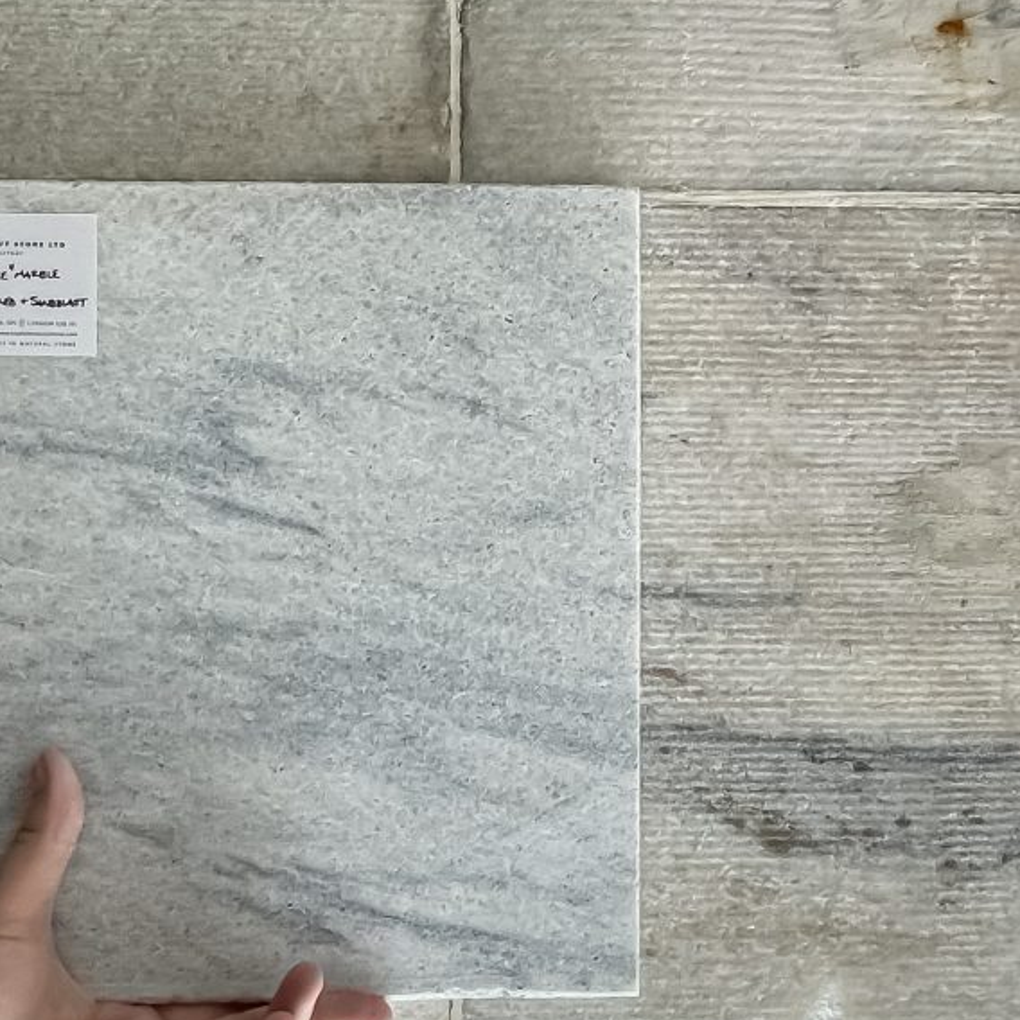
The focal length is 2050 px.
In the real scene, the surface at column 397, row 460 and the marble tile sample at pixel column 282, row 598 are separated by 67 millimetres, point to point.
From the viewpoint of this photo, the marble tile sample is 758 millimetres away.
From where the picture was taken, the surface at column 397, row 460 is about 758 millimetres away.
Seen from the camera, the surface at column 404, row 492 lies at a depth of 760 millimetres.
